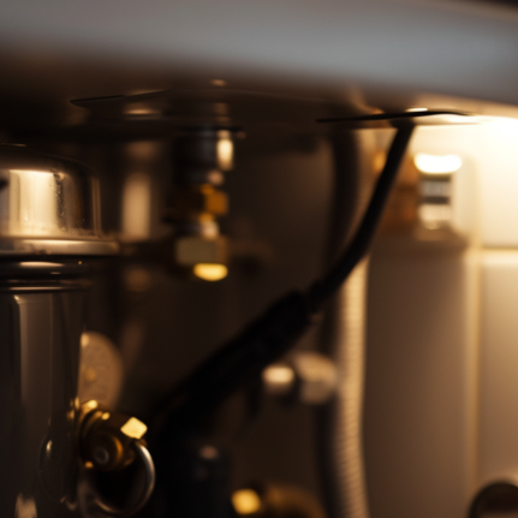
Input: Can you estimate how far pixel (411, 368) is from the black electrical cable at pixel (279, 314)?
[1] 9 in
[2] 5 in
Output: [2] 5 in
Input: How far back is the black electrical cable at pixel (279, 314) relative to pixel (42, 240), as seen by the camera?
[1] 3 in
[2] 8 in
[3] 13 in
[4] 5 in
Output: [2] 8 in
Input: distance from camera to pixel (506, 375)?
[1] 20 in
[2] 29 in
[3] 40 in
Output: [2] 29 in
